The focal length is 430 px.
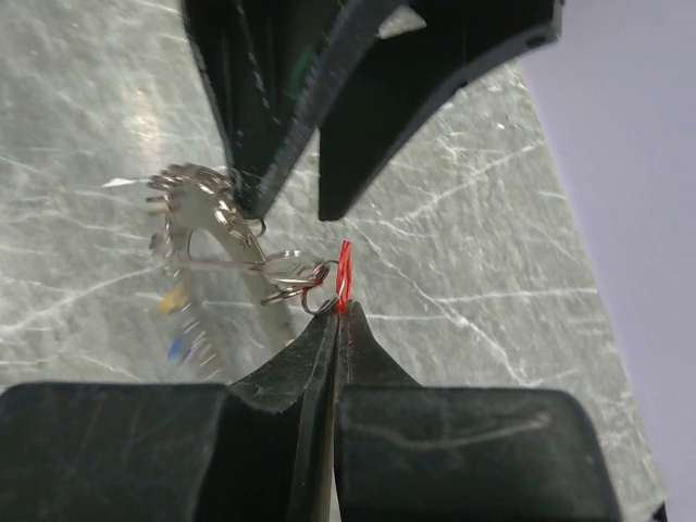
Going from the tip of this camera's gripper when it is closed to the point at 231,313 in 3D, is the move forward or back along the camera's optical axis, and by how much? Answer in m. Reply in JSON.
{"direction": "forward", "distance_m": 0.243}

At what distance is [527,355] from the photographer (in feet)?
1.824

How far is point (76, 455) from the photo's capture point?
31mm

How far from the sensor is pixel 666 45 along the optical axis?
1.684ft

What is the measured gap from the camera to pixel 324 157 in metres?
0.200

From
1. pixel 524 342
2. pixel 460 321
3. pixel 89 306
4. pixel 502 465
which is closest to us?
pixel 502 465

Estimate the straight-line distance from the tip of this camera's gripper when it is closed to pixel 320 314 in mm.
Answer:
21

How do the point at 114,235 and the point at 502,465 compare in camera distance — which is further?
the point at 114,235

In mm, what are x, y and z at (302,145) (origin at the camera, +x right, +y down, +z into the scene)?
(-17, -37, 140)

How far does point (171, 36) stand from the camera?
0.415m

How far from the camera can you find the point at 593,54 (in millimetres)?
584

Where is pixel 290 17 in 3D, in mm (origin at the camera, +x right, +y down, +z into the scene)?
(-19, -71, 125)

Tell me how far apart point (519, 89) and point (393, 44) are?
554 millimetres

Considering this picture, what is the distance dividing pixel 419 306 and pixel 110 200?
1.075 feet

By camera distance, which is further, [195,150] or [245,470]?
[195,150]

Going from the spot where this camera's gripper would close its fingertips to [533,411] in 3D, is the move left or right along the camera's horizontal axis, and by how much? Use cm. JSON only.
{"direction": "right", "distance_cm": 1.9}

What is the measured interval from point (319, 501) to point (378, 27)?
118 mm

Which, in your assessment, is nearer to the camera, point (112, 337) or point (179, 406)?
point (179, 406)

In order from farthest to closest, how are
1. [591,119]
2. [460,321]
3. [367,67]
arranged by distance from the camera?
[591,119], [460,321], [367,67]

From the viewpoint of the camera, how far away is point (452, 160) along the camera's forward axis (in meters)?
0.559

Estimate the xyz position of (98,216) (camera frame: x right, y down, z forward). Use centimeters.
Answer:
(-21.7, -3.5, 35.7)

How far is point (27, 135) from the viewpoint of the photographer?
13.58 inches

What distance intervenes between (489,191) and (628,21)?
27.3 centimetres

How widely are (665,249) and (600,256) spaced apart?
8.8cm

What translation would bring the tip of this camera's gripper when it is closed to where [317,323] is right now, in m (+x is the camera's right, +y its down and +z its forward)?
(-0.006, 0.000, -0.029)

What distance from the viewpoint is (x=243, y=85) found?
0.139 meters

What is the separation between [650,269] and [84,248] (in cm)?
67.7
